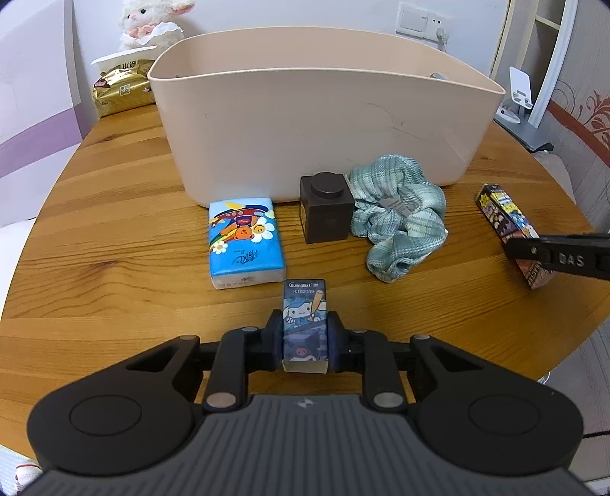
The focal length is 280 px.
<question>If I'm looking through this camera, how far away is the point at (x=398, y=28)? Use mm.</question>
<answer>539 millimeters.</answer>
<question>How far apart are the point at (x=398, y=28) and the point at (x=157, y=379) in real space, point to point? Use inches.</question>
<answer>32.0 inches.</answer>
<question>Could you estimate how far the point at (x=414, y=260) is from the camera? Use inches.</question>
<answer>6.0 inches.</answer>
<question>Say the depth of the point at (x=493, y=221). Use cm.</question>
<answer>23.0 centimeters.</answer>
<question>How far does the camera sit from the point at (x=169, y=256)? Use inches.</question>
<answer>7.7 inches.</answer>
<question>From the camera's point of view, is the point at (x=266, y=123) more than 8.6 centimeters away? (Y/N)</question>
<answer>Y.</answer>
